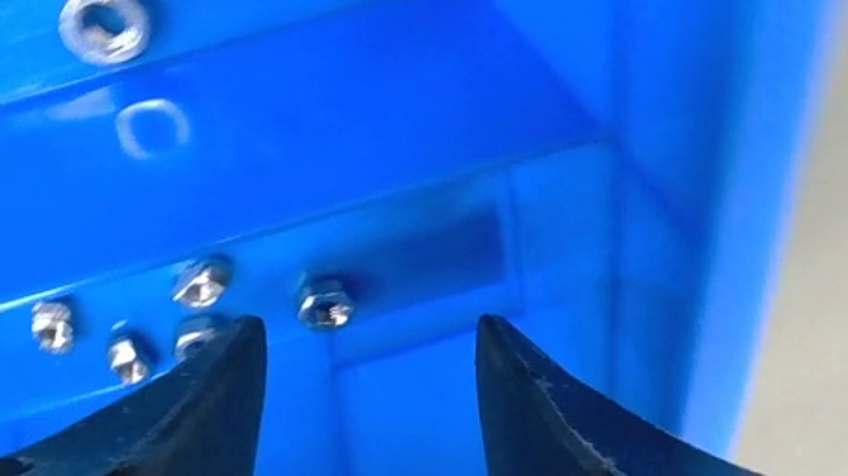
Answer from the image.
I need the width of the tiny silver nut seen at [326, 306].
1. 12 millimetres 2. 22 millimetres
Answer: 1
What depth would a depth sensor at the camera report for the bright blue rectangular plastic tray?
1. 131 millimetres 2. 224 millimetres 3. 45 millimetres 4. 76 millimetres
Answer: 1
